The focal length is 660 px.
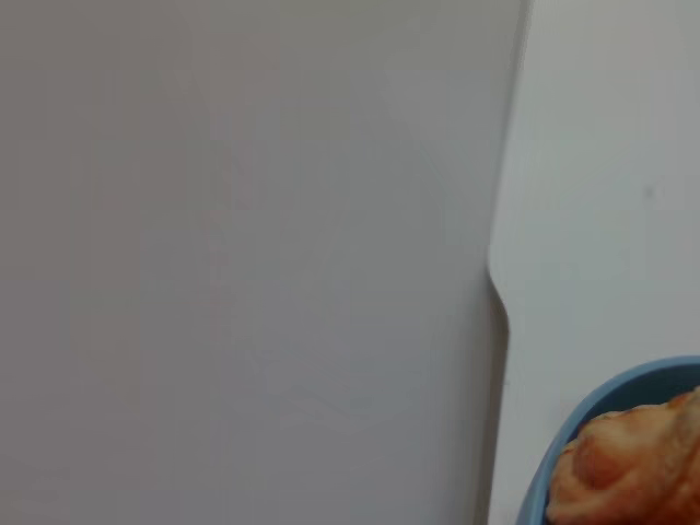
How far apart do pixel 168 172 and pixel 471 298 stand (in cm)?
23.0

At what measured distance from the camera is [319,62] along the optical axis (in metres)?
0.338

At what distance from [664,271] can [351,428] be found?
0.191 meters

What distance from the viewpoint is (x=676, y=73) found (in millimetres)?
404

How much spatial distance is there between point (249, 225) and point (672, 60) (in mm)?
286

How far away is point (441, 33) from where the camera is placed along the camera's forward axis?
0.424 m

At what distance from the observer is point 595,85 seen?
43.9 cm

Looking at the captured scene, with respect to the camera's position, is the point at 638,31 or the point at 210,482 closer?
the point at 210,482

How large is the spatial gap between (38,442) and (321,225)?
0.522ft

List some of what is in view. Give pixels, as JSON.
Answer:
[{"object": "bread", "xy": [629, 471]}]

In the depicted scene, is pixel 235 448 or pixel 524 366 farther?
pixel 524 366

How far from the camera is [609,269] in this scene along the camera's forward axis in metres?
0.389

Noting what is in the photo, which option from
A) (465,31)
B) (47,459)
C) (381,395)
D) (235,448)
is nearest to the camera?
(47,459)

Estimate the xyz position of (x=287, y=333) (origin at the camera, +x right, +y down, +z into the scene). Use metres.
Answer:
(-0.026, 0.032, 0.312)

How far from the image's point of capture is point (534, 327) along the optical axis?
0.408 metres

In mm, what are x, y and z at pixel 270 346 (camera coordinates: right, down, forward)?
(-33, 37, 305)

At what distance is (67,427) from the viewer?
0.780 feet

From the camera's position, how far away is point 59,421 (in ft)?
0.774
